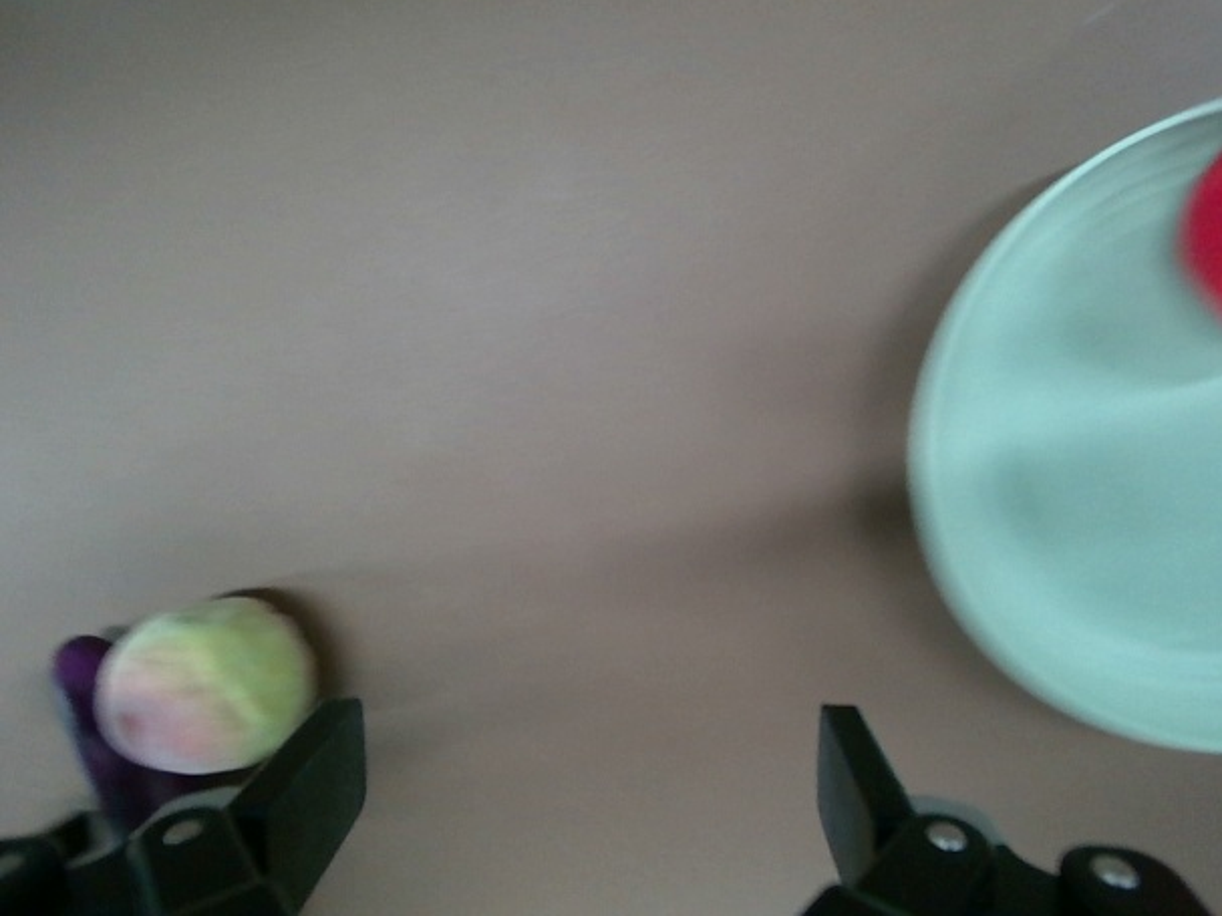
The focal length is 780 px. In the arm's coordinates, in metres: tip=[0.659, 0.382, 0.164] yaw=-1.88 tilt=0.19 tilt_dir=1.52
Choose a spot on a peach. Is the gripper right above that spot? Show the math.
Peach: pixel (204, 685)
Where the gripper would land: (693, 514)
Gap right in the image ≈ -0.190 m
Gap up in the image ≈ -0.062 m
Image right, in the arm's axes = (cos(yaw), sin(yaw)) = (cos(-1.88), sin(-1.88)) = (-0.304, -0.953)
Image up, in the arm's axes = (-sin(yaw), cos(yaw)) = (0.953, -0.304)
Move = gap right × image right + gap up × image up = -0.190 × (-0.304, -0.953) + (-0.062) × (0.953, -0.304) = (-0.001, 0.200) m
New position = tip + move = (0.659, 0.382) + (-0.001, 0.200) = (0.658, 0.582) m
Distance to move = √((-0.001)² + 0.200²) = 0.200 m
Lined up (within 0.02 m)? 0.200 ≥ 0.02, so no
